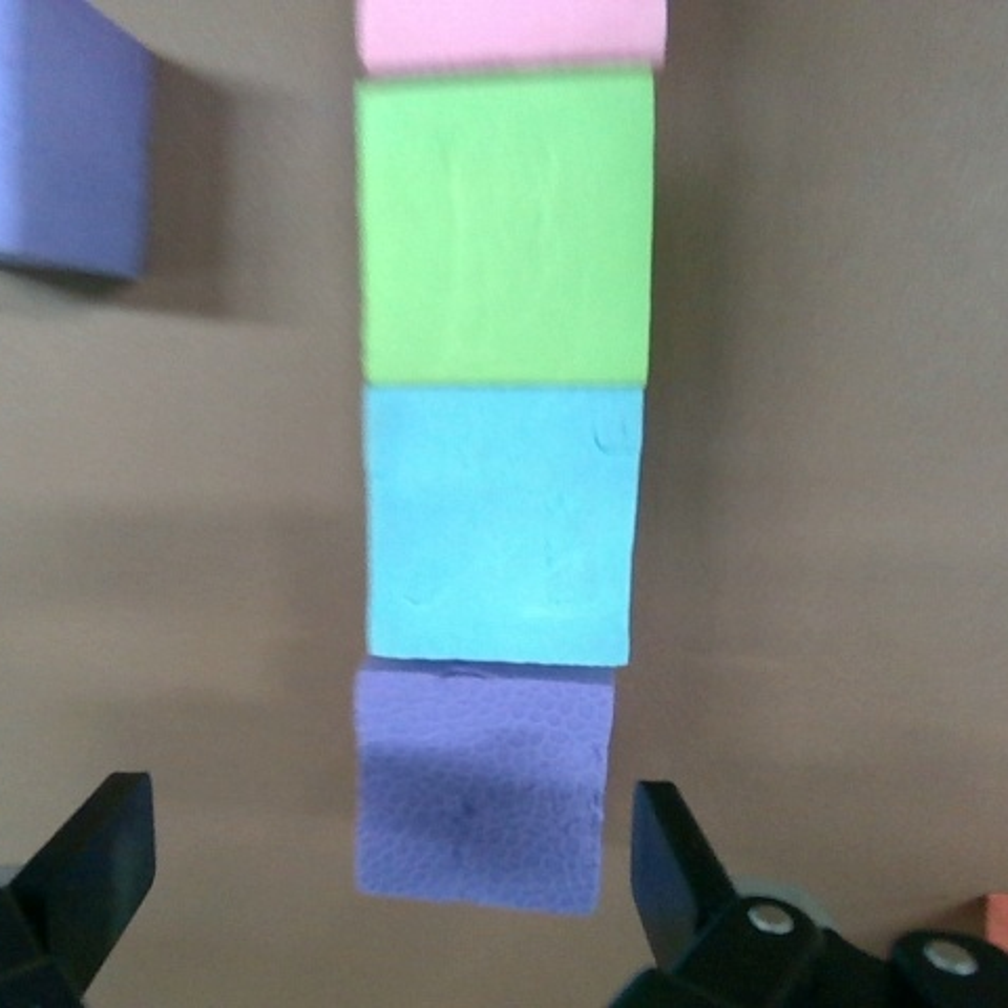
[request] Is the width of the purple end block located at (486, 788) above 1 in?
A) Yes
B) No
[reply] A) Yes
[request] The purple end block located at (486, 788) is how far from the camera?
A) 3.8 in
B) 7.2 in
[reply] B) 7.2 in
